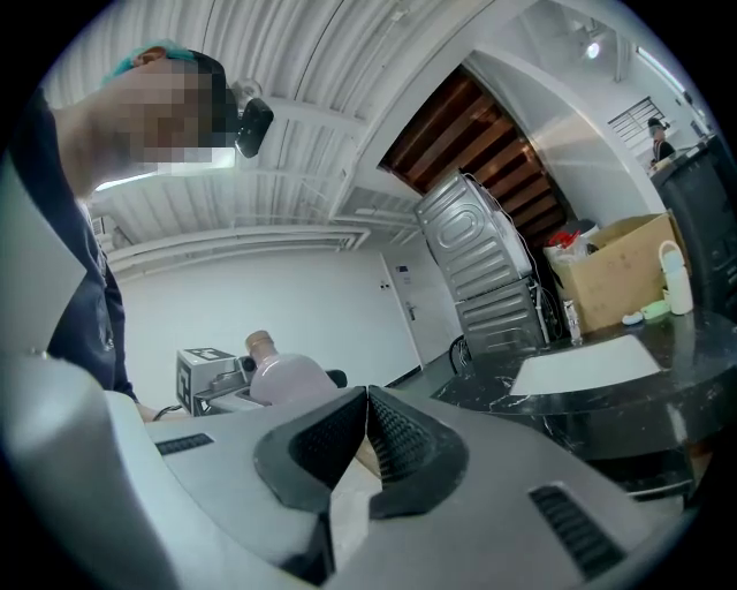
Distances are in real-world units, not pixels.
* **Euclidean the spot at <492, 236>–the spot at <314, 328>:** 195cm
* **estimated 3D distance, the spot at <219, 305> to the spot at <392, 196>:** 265cm
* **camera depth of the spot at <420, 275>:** 332cm
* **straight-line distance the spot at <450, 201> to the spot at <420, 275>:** 233cm
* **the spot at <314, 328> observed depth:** 202cm
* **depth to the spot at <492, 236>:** 90cm
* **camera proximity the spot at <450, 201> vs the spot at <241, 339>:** the spot at <450, 201>
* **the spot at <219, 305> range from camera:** 157cm
